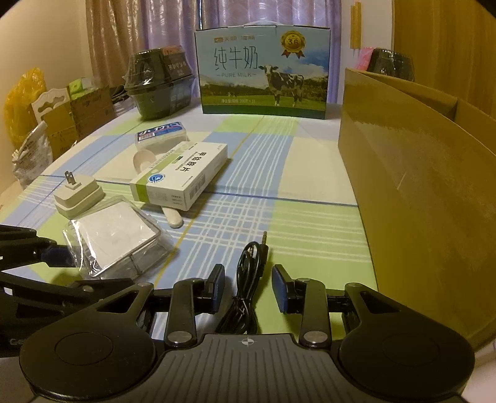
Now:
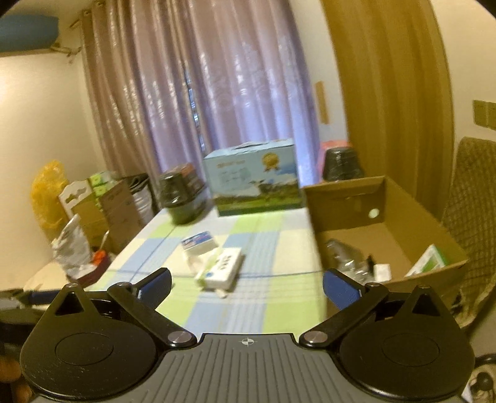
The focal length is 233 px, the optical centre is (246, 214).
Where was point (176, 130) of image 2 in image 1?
[175, 38]
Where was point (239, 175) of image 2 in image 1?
[243, 56]
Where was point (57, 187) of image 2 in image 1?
[32, 95]
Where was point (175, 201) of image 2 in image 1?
[146, 83]
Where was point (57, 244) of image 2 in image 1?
[18, 155]
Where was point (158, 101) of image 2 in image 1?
[161, 7]
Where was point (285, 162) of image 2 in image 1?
[313, 48]
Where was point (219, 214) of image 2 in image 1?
[205, 111]
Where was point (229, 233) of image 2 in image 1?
[213, 131]
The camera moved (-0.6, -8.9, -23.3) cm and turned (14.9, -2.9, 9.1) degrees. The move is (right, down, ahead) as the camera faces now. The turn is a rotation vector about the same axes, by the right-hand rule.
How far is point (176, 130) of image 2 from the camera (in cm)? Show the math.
In image 1: (175, 38)
Lens distortion: too large to triangulate
Depth ≈ 164.3 cm
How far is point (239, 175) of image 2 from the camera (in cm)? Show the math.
In image 1: (243, 56)
Lens distortion: too large to triangulate
Depth ≈ 69.3 cm
